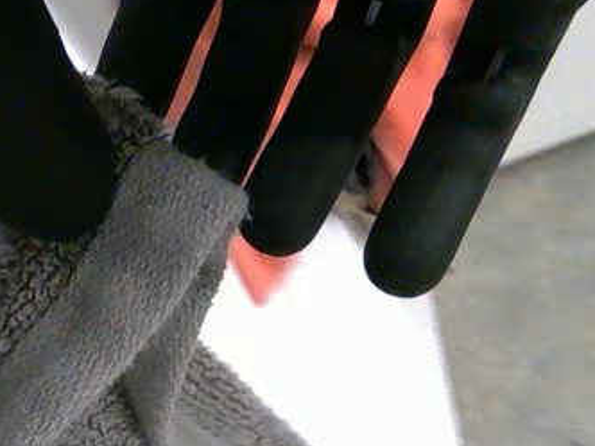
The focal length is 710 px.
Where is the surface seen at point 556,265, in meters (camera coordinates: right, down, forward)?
(0.272, 0.047, 0.797)

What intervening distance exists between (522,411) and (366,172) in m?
0.364

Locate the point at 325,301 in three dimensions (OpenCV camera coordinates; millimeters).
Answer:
(16, 49, 438)

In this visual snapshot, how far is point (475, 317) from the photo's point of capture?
31.43 inches

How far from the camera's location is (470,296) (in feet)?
2.682

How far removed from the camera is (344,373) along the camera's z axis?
0.425m

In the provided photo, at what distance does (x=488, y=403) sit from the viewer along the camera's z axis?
72.9 centimetres

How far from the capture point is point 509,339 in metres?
0.764

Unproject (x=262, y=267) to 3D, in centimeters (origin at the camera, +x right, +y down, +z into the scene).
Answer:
(-1.8, 2.2, 34.7)

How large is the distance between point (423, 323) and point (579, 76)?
1.098 feet

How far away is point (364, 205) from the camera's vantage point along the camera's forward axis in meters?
0.500

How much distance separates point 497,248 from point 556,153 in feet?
0.476

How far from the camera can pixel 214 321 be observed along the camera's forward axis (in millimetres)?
293

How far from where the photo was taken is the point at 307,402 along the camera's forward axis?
355 millimetres

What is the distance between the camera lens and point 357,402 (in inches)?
16.87
